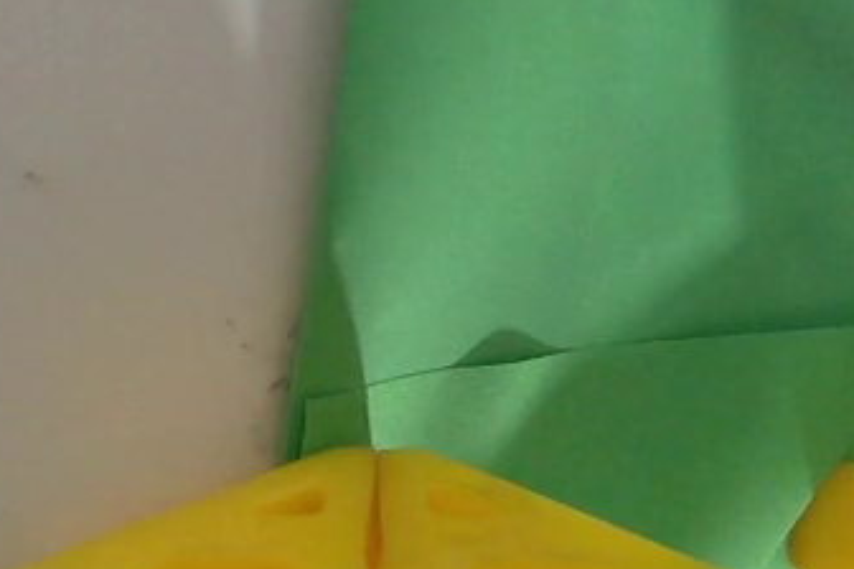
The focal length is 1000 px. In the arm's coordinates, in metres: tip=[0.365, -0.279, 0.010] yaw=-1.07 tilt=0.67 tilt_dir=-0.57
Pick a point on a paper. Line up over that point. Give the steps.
Paper: pixel (618, 270)
Going straight down, the gripper lands at: (375, 501)
Gap right in the picture ≈ 0.029 m
Gap up in the picture ≈ 0.018 m
Picture right, in the arm's axes = (cos(yaw), sin(yaw)) = (cos(-1.07), sin(-1.07)) = (0.480, -0.877)
Picture up, in the arm's axes = (-sin(yaw), cos(yaw)) = (0.877, 0.480)
Move = gap right × picture right + gap up × picture up = 0.029 × (0.480, -0.877) + 0.018 × (0.877, 0.480) = (0.030, -0.017) m
Goal = tip + move = (0.365, -0.279) + (0.030, -0.017) = (0.395, -0.296) m
Length of the move = √(0.030² + (-0.017)²) = 0.034 m
Lined up before the move (within 0.02 m)? 0.034 ≥ 0.02, so no
